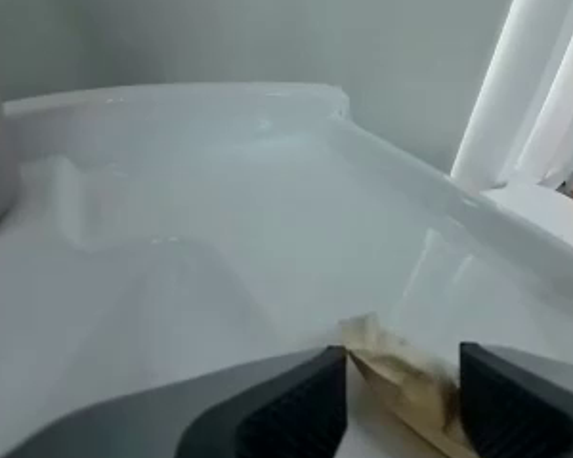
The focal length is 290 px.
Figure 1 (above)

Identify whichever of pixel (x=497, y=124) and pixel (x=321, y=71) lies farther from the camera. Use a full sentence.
Of pixel (x=497, y=124) and pixel (x=321, y=71), the more remote from the camera is pixel (x=497, y=124).
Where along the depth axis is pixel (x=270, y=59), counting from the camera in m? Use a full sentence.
The camera is separated from pixel (x=270, y=59) by 0.398 m.
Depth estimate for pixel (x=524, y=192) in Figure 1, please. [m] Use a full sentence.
In camera coordinates, pixel (x=524, y=192) in Figure 1 has a depth of 0.879 m.
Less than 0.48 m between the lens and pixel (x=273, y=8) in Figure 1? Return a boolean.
true
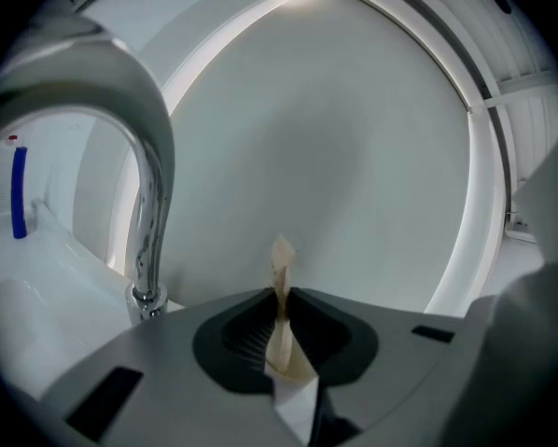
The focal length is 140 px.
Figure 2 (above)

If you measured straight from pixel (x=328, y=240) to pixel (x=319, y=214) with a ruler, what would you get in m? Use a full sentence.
Measured point to point, pixel (x=328, y=240) and pixel (x=319, y=214) are 0.073 m apart.
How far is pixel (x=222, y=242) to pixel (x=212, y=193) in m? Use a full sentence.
From pixel (x=222, y=242) to pixel (x=212, y=193) it is 0.109 m.
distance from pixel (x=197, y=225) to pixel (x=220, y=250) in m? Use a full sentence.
Going straight from pixel (x=197, y=225) to pixel (x=220, y=250) covers 0.077 m.
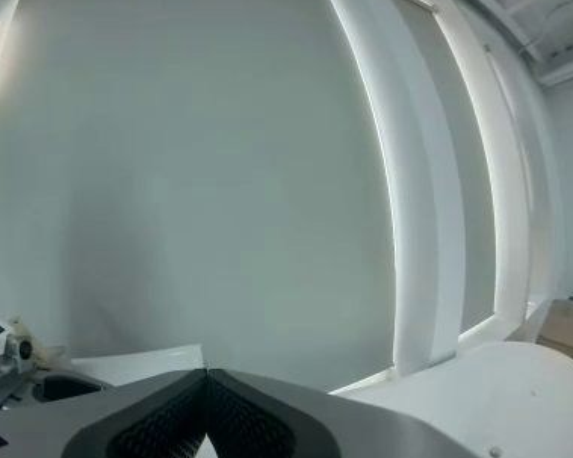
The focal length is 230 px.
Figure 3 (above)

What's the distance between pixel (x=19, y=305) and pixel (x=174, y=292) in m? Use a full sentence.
In the real scene, pixel (x=19, y=305) and pixel (x=174, y=292) are separated by 0.532 m, point to point.
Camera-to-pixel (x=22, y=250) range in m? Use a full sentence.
Pixel (x=22, y=250) is at a depth of 0.385 m.
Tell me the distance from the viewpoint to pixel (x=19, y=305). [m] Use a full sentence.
The range from the camera to pixel (x=19, y=305) is 0.361 m.
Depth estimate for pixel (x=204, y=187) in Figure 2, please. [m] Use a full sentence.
From the lens, pixel (x=204, y=187) in Figure 2 is about 0.276 m away.
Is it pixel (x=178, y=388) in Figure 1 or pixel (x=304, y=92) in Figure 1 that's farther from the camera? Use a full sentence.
Comparing pixel (x=304, y=92) in Figure 1 and pixel (x=178, y=388) in Figure 1, the more distant object is pixel (x=304, y=92) in Figure 1.
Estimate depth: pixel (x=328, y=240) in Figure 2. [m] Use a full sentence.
Looking through the camera, pixel (x=328, y=240) in Figure 2 is about 0.341 m away.
